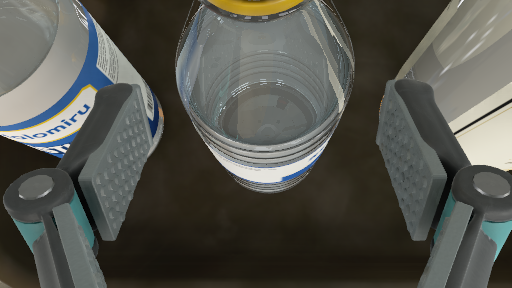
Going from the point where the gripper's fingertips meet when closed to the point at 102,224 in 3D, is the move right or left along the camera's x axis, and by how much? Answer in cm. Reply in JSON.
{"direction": "left", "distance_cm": 4.3}

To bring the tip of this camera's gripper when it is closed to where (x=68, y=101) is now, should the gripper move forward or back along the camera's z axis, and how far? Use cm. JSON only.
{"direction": "forward", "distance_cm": 3.2}

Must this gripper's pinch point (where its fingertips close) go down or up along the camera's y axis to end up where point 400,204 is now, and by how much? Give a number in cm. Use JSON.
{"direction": "down", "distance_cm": 2.3}

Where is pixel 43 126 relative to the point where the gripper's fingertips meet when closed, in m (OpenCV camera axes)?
(-0.088, -0.001, 0.035)

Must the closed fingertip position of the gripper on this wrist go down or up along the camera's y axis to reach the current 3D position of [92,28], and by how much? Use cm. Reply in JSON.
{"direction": "up", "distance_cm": 4.1}

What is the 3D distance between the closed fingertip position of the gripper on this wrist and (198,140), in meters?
0.154

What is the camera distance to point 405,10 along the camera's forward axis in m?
0.299

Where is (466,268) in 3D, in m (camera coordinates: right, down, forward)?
(0.039, 0.023, 0.080)

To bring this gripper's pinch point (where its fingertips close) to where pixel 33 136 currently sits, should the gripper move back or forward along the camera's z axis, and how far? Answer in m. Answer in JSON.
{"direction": "forward", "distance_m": 0.042}

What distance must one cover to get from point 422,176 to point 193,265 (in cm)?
18.4

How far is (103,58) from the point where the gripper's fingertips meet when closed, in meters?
0.087

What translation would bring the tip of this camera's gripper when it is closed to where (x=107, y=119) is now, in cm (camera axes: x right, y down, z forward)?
(-4.4, -0.1, -1.7)

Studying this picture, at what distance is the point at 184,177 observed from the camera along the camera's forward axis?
28.0cm

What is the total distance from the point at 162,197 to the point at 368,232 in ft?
0.438

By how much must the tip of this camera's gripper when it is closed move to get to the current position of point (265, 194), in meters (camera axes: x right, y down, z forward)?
(0.004, 0.039, 0.139)

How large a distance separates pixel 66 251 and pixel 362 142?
224 mm

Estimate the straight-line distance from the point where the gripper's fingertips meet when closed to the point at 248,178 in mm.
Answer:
72

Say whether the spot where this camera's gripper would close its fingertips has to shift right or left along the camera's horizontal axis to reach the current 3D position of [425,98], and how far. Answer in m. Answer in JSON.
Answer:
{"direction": "right", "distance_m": 0.047}

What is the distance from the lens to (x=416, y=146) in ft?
0.357

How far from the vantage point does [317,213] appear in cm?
27.1
